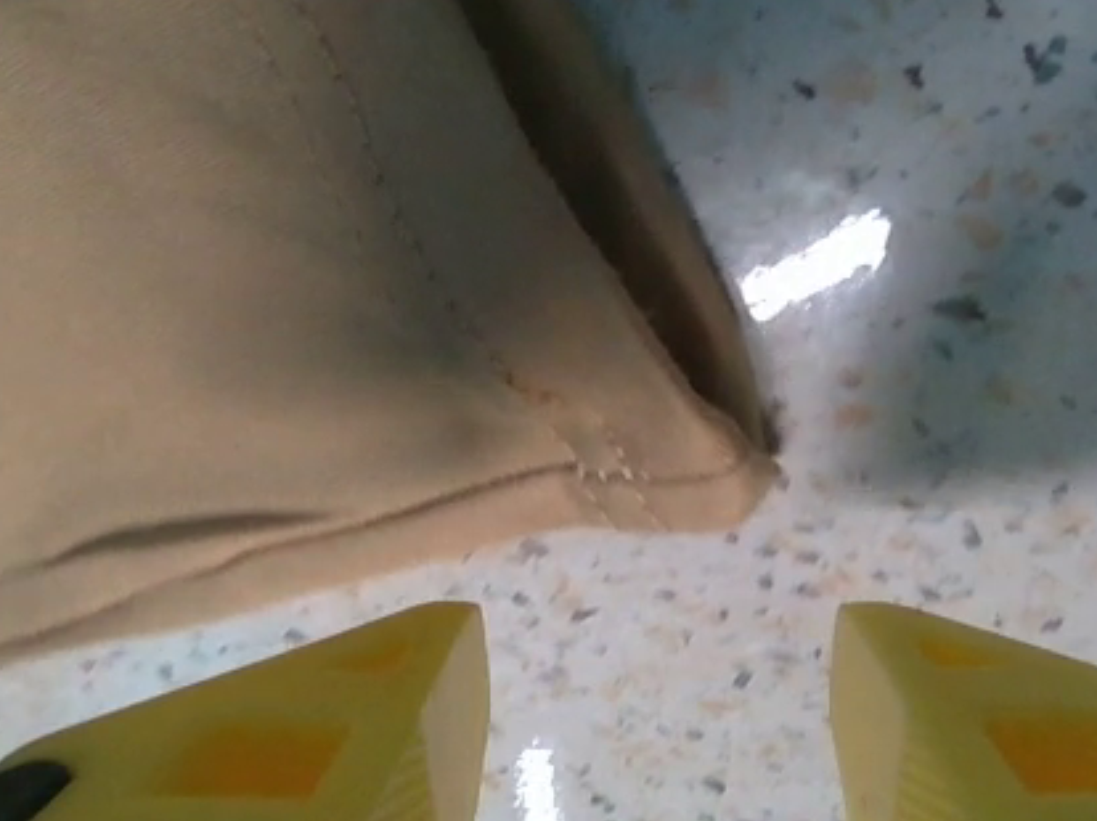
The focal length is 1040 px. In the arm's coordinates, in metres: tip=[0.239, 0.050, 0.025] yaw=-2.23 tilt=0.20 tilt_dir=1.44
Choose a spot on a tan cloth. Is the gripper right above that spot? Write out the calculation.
Tan cloth: at (205, 303)
Going straight down, the gripper lands at: (684, 519)
Gap right in the image: about -0.049 m
Gap up in the image: about 0.021 m
Image right, in the arm's axes = (cos(yaw), sin(yaw)) = (cos(-2.23), sin(-2.23)) = (-0.612, -0.790)
Image up, in the arm's axes = (-sin(yaw), cos(yaw)) = (0.790, -0.612)
Move = gap right * image right + gap up * image up = -0.049 * (-0.612, -0.790) + 0.021 * (0.790, -0.612) = (0.047, 0.026) m
Target = tip + move = (0.239, 0.050) + (0.047, 0.026) = (0.286, 0.076) m
Length of the move = sqrt(0.047^2 + 0.026^2) = 0.054 m
Lined up (within 0.02 m)? 0.054 >= 0.02, so no
